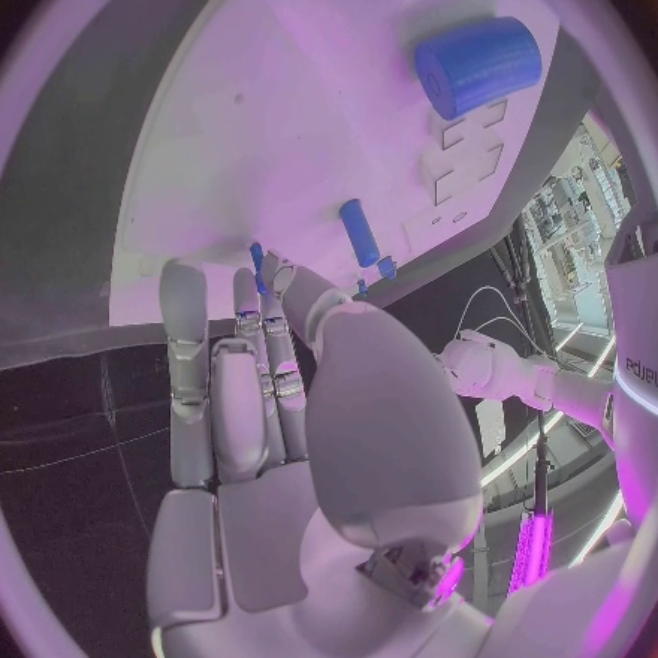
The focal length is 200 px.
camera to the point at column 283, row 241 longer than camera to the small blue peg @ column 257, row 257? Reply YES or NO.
YES
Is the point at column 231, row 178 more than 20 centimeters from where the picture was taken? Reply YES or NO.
NO
